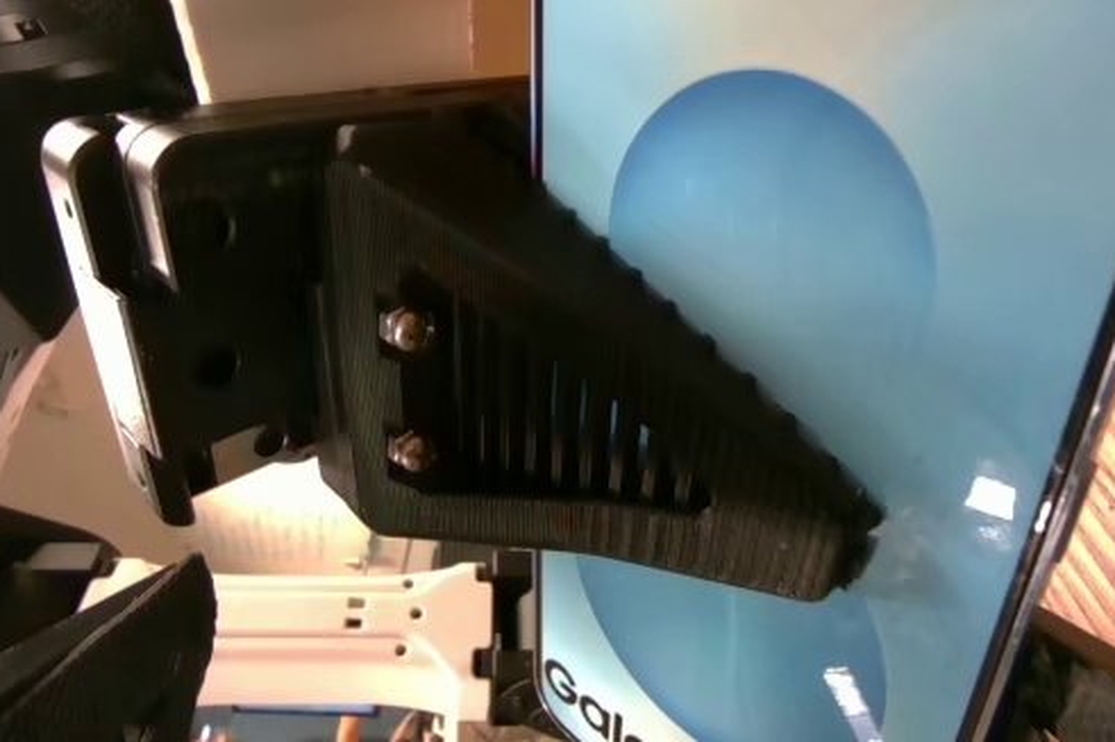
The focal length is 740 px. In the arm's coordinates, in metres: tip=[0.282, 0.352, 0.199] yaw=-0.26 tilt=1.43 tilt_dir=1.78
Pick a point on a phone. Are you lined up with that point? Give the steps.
Phone: at (882, 121)
Where the gripper would land if it went straight down: (735, 618)
Offset right in the picture ≈ 0.062 m
Offset up in the picture ≈ 0.025 m
Picture right, in the arm's axes = (cos(yaw), sin(yaw)) = (cos(-0.26), sin(-0.26)) = (0.966, -0.257)
Picture up, in the arm's axes = (-sin(yaw), cos(yaw)) = (0.257, 0.966)
Move = offset right × picture right + offset up × picture up = 0.062 × (0.966, -0.257) + 0.025 × (0.257, 0.966) = (0.066, 0.008) m
Target = tip + move = (0.282, 0.352) + (0.066, 0.008) = (0.348, 0.360) m
Distance to move = √(0.066² + 0.008²) = 0.066 m
Lined up (within 0.02 m)? 0.066 ≥ 0.02, so no
